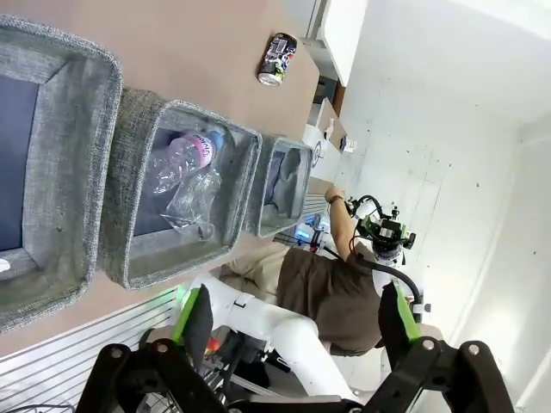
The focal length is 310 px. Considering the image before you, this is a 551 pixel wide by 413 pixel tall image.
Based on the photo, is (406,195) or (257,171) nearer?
(257,171)

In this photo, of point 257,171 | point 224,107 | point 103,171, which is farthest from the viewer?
point 257,171

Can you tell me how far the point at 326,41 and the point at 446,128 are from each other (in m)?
2.771

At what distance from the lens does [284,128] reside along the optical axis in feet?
2.718

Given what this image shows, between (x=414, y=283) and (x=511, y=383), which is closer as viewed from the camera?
(x=414, y=283)

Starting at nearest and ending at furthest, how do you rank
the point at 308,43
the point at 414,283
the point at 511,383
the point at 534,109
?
the point at 414,283 → the point at 308,43 → the point at 511,383 → the point at 534,109

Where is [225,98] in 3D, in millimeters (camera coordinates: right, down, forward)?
(-95, -199, 522)

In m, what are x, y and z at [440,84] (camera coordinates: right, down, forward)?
(1.735, -1.362, 2.860)

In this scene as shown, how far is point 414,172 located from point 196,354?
3551mm

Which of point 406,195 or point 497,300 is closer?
point 497,300

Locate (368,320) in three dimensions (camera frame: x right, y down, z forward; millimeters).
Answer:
(346, 423, 1132)

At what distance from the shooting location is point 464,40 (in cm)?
189.3

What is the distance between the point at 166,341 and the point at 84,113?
0.756 feet

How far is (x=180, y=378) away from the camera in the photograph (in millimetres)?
81

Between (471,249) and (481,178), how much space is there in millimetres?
821

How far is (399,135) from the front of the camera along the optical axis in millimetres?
3294

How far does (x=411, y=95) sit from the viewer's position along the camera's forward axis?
3200mm

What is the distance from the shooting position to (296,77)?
0.791m

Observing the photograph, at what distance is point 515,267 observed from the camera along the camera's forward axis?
234.1cm

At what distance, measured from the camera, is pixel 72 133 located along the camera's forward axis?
0.797 ft

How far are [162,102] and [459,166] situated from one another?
139.88 inches

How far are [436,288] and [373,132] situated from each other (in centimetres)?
194.7

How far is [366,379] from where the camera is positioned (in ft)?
12.005
